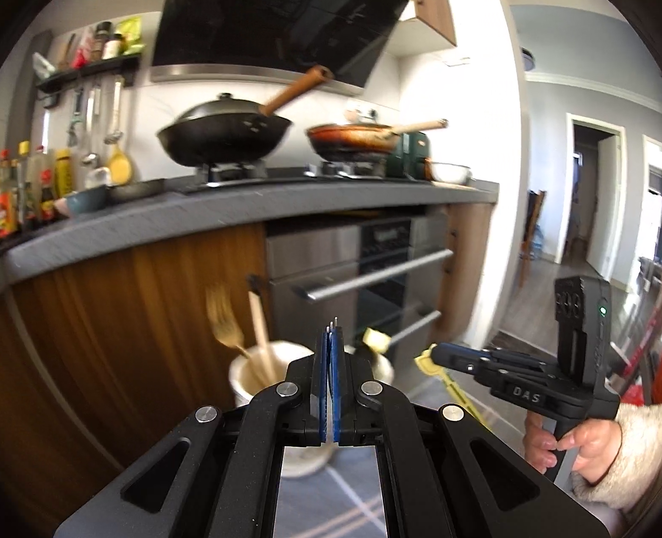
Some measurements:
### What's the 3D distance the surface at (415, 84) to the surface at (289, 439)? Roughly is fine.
Around 1.54 meters

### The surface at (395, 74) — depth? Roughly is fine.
Around 1.13 meters

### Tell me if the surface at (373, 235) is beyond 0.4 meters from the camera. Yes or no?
Yes

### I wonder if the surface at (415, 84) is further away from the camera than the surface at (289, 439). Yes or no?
Yes

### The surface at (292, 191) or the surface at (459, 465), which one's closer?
The surface at (459, 465)

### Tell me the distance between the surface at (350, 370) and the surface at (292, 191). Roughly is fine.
Around 0.34 meters

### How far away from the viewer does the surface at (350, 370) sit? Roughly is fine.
Around 0.09 meters

